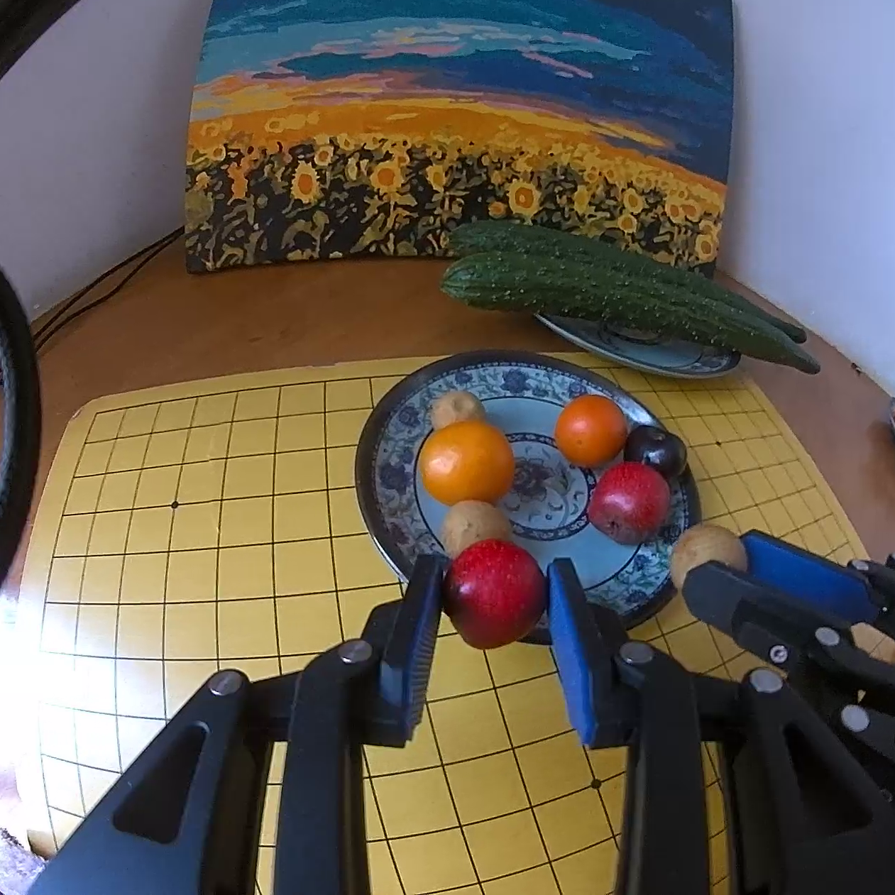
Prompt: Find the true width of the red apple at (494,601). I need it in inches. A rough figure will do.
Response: 1 in

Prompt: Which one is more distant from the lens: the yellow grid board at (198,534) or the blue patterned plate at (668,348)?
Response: the blue patterned plate

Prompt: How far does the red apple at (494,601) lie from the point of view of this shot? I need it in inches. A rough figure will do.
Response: 4 in

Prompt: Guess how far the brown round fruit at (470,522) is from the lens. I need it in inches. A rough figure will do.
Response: 6 in

